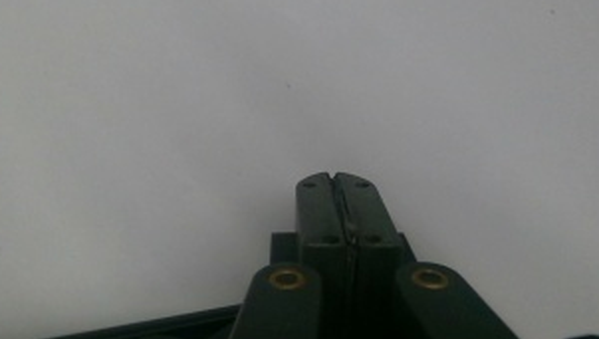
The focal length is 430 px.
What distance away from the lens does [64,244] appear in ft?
0.34

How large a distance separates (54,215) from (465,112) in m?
0.12

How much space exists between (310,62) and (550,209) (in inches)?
3.38

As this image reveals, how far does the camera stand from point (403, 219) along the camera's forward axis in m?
0.12

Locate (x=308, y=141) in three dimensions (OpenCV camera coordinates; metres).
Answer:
(0.003, -0.008, 0.126)

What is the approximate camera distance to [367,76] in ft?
0.46

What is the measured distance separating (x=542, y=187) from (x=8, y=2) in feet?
0.56

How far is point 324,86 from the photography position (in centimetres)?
13.5

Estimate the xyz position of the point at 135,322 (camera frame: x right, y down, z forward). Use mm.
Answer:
(-37, 35, 96)

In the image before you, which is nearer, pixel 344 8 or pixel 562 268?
pixel 562 268

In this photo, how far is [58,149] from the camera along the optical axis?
0.11 metres

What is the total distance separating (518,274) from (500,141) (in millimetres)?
42

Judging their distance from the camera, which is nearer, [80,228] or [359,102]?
[80,228]

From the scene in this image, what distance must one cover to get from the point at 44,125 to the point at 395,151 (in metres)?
0.10

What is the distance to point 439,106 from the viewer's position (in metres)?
0.14

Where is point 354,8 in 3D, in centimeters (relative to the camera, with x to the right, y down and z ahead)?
(1.9, -5.5, 15.0)

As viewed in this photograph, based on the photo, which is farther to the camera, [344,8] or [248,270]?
[344,8]

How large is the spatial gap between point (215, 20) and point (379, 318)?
0.11m

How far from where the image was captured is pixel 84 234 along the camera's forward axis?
0.10 meters

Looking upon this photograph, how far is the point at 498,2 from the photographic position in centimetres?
16.3

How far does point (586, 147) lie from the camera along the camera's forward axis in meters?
0.14
